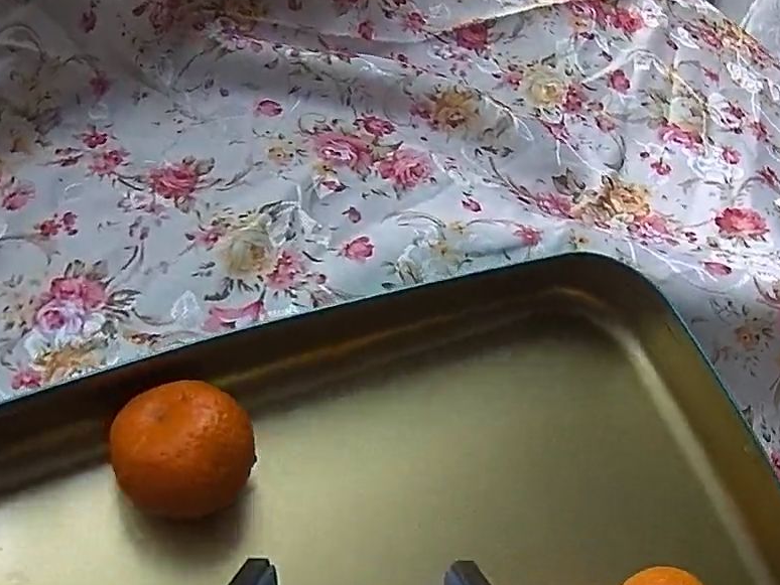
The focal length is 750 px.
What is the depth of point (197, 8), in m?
0.34
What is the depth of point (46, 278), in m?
0.26
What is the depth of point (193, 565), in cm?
22.0
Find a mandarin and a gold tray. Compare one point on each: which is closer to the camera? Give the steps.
Mandarin: at (183, 447), depth: about 20.3 cm
Gold tray: at (619, 422), depth: about 28.4 cm
Depths: 20.3 < 28.4
Answer: mandarin
